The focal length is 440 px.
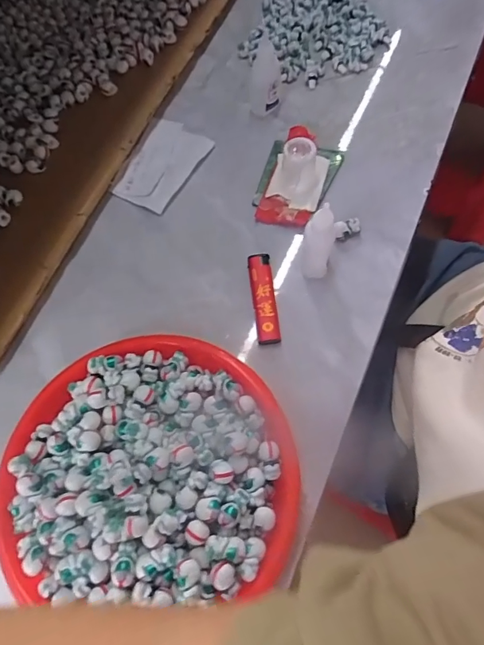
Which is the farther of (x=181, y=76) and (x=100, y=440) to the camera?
(x=181, y=76)

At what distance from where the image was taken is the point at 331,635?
0.474 feet

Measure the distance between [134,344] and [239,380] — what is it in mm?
83

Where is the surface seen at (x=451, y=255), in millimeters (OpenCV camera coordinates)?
(264, -85, 549)

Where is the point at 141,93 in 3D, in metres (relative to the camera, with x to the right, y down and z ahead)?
(-0.104, -0.237, 0.451)

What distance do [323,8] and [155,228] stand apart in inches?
12.95

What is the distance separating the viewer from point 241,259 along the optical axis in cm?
38.2

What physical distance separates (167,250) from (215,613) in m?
0.281

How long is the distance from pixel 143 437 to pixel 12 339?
154 mm

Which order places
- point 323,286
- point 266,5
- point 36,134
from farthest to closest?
point 266,5 > point 36,134 > point 323,286

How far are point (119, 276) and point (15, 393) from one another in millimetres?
126

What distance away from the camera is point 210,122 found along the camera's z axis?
447mm

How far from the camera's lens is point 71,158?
0.423 metres

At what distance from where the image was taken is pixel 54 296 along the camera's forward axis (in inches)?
14.50

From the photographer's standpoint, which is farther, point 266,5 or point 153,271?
point 266,5

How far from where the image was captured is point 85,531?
271mm

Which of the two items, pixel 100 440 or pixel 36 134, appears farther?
pixel 36 134

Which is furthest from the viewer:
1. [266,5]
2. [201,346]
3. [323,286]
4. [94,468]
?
[266,5]

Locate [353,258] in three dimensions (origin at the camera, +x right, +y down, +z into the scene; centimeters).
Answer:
(9.5, -5.5, 37.3)

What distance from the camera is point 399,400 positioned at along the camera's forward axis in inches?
18.32

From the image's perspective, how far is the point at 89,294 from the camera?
37.1 cm

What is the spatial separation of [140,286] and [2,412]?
147 millimetres

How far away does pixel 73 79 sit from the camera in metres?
0.451
